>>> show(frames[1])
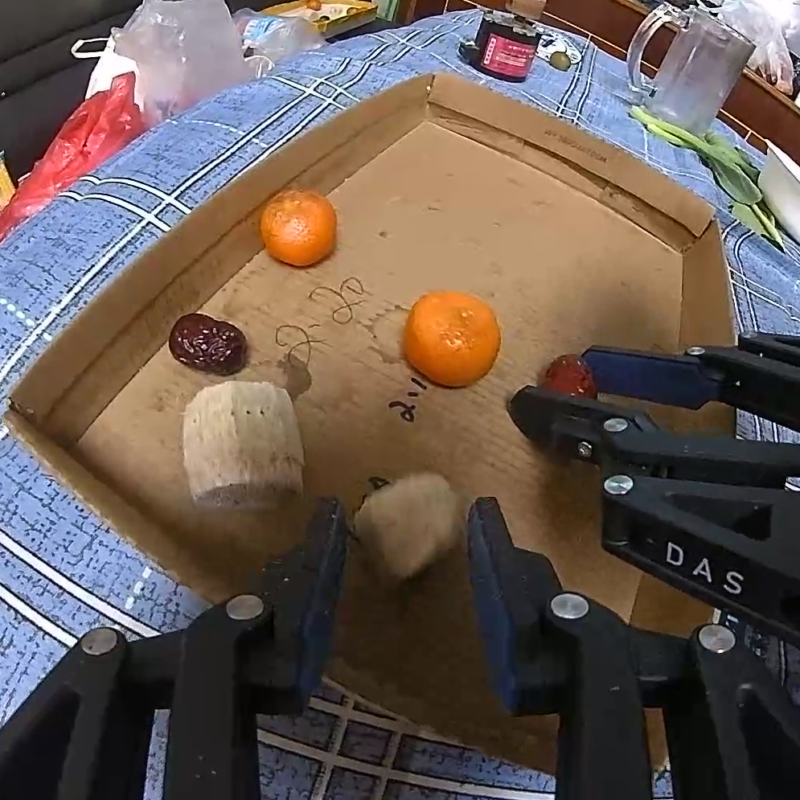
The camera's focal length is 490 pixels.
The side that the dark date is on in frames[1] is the left.
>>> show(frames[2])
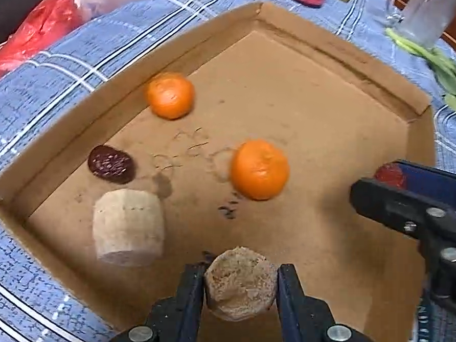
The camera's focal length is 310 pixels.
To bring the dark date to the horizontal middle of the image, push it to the right.
